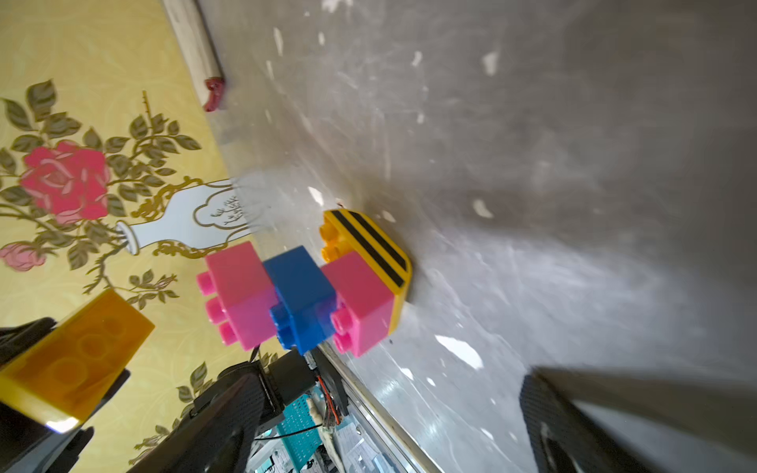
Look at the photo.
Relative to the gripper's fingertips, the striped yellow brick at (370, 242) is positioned 0.9 cm to the left, 2.8 cm up and 5.3 cm forward.
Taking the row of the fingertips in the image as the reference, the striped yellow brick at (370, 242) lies above it.
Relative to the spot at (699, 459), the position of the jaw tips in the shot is higher.
